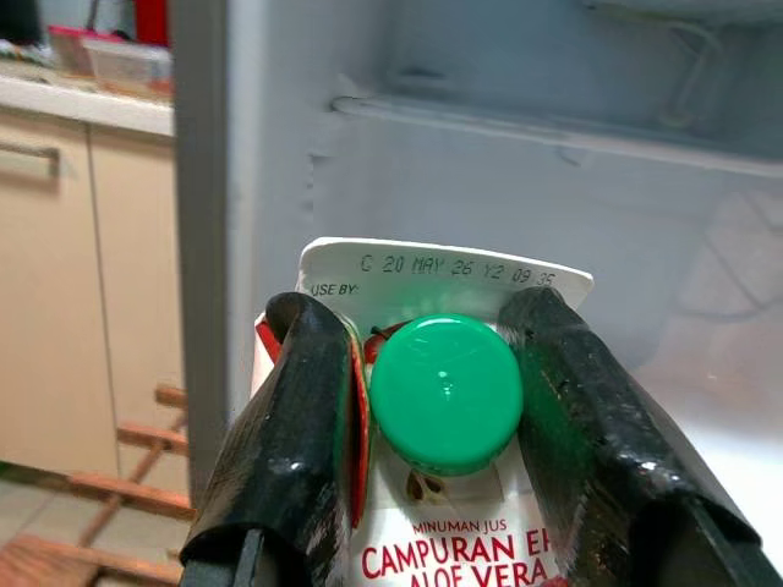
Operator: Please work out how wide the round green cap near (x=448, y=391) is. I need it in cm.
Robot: Around 2.7 cm, I'd say.
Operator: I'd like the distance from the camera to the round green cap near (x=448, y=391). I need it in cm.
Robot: The depth is 8.4 cm.
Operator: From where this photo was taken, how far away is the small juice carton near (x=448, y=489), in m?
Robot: 0.092 m, roughly.
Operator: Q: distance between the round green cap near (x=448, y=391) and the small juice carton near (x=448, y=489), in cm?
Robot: ~2.2 cm
